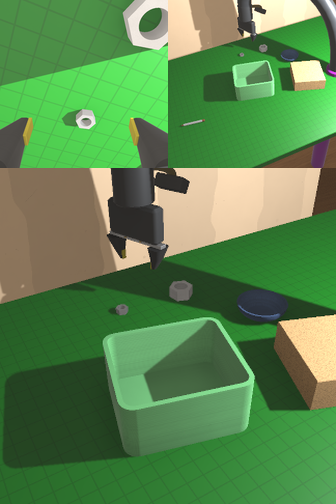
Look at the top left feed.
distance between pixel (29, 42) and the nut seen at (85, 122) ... 4.2 inches
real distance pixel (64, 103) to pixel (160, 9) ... 5.1 inches
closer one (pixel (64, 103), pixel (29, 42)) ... pixel (29, 42)
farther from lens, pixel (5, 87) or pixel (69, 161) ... pixel (69, 161)
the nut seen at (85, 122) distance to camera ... 9.1 inches
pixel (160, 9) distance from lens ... 6.7 inches
